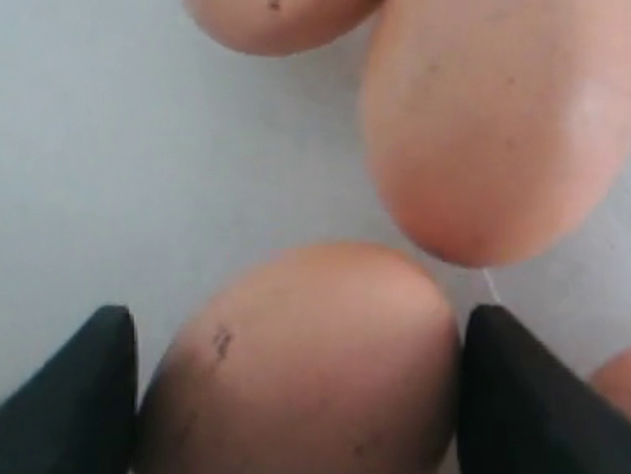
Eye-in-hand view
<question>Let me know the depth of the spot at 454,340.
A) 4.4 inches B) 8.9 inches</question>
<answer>A</answer>
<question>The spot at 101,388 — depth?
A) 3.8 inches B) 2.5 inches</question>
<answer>A</answer>
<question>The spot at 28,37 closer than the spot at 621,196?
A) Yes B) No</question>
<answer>B</answer>
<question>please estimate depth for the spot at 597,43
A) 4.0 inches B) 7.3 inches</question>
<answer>A</answer>
